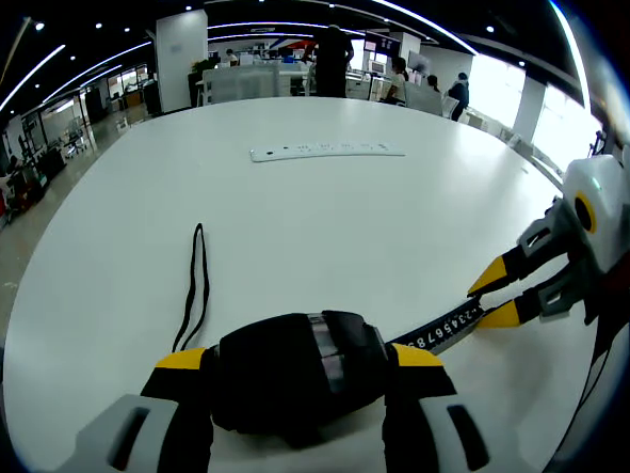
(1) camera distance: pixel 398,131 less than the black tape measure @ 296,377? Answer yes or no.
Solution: No
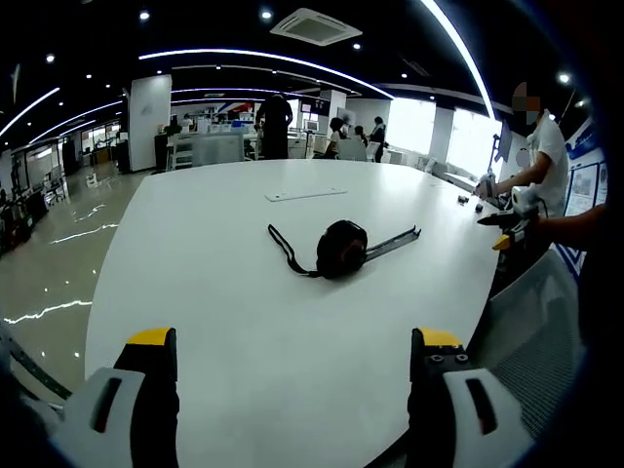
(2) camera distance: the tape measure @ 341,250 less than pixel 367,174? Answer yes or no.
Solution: Yes
